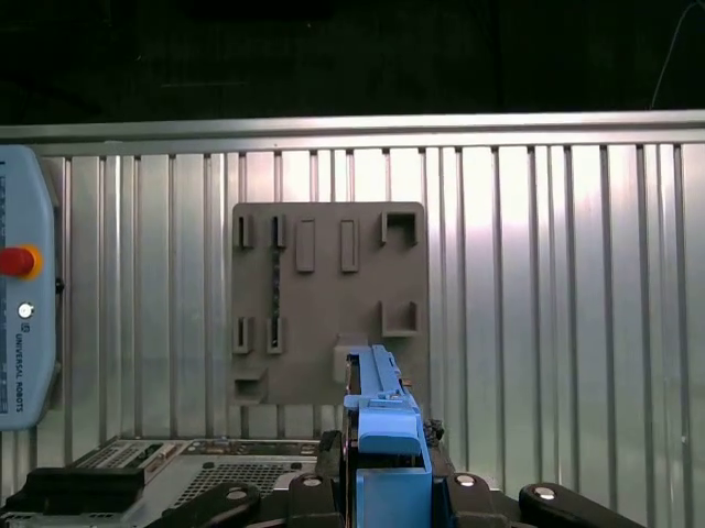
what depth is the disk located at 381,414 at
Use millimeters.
Approx. 134 mm.
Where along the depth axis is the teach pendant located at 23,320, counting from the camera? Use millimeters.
Approx. 440 mm.
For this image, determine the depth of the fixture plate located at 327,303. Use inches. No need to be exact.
Approx. 18 in.
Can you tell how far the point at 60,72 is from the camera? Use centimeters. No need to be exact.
Approx. 131 cm.
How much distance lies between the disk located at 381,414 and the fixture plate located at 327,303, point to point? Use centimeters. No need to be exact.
Approx. 33 cm.
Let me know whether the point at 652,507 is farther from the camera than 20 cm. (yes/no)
Yes.
